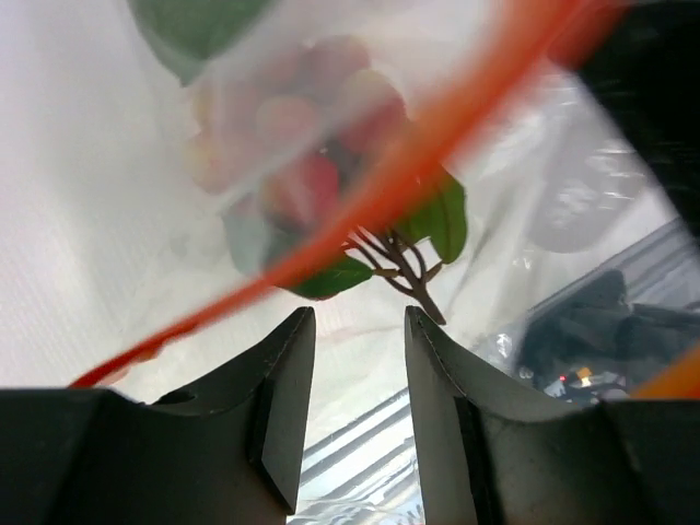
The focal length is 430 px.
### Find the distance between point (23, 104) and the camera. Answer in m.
0.222

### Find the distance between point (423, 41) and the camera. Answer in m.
0.333

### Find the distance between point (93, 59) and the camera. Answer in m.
0.235

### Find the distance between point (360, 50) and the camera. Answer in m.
0.307

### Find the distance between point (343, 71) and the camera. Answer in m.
0.302

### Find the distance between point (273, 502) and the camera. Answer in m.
0.085

